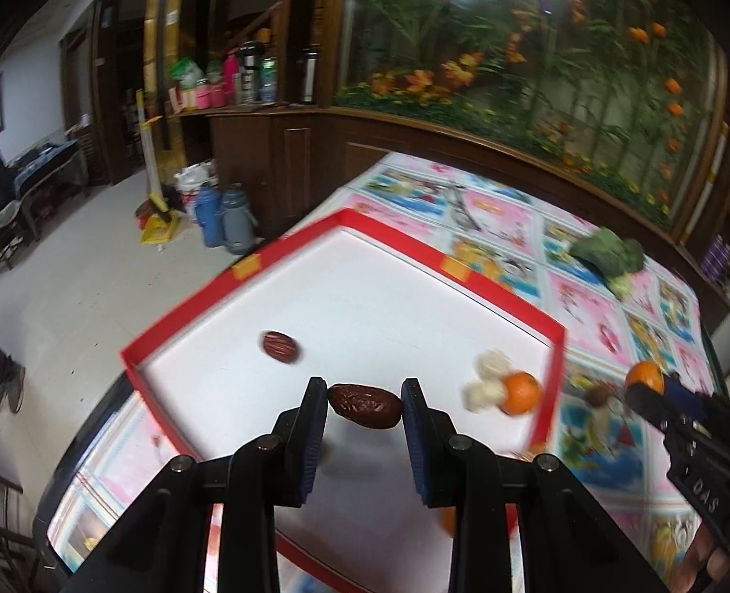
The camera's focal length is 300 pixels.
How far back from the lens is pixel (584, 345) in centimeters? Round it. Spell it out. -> twenty-five centimetres
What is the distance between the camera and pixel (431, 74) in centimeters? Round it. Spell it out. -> ninety-two centimetres
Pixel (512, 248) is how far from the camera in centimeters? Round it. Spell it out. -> thirty-six centimetres
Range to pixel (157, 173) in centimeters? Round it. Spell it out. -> one hundred forty-two centimetres
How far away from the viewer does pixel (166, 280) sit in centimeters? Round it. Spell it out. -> one hundred twenty-eight centimetres
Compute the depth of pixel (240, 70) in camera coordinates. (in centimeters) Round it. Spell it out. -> one hundred fifteen centimetres
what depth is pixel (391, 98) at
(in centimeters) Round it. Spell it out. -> one hundred four centimetres
